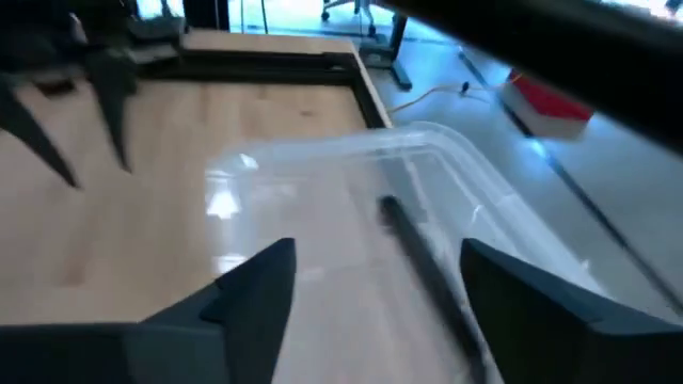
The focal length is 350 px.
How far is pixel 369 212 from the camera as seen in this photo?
0.408 metres

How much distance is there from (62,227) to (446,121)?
2049 mm

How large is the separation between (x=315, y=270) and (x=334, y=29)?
2.527 meters

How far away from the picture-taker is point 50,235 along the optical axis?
1.069 ft

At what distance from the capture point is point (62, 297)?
29.0 cm

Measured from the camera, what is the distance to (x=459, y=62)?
105.84 inches

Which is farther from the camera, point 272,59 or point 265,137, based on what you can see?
point 272,59

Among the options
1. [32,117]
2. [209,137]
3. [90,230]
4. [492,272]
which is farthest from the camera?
[209,137]

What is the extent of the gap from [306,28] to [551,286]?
2.714m

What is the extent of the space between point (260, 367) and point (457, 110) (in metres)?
2.337

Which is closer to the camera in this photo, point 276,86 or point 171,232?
point 171,232

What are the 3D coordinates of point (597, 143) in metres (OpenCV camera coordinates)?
(1.597, -0.316, 2.199)

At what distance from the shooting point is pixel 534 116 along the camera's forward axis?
2.300 m

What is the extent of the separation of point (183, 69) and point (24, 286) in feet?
1.185

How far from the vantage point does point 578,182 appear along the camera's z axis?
1.892 metres

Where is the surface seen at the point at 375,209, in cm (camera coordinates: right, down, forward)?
(3.2, 2.0, 41.3)

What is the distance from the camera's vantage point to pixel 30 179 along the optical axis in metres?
0.364

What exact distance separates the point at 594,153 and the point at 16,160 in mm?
2579

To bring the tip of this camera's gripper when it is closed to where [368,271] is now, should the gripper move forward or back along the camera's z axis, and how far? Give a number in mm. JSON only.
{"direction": "forward", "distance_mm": 245}

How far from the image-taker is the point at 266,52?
0.605 meters

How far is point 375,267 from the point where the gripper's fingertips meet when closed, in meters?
0.256

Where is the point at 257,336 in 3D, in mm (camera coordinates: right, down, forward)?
(-18, 29, 69)

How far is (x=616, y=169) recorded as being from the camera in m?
2.040

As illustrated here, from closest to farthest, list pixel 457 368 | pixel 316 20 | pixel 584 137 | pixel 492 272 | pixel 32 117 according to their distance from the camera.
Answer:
pixel 492 272 → pixel 32 117 → pixel 457 368 → pixel 584 137 → pixel 316 20

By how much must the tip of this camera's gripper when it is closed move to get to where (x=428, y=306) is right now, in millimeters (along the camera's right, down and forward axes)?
(68, 93, 228)

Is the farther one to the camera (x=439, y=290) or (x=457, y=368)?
(x=439, y=290)

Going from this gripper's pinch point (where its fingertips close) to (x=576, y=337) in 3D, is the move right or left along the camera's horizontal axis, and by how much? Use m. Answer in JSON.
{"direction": "right", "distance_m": 0.028}
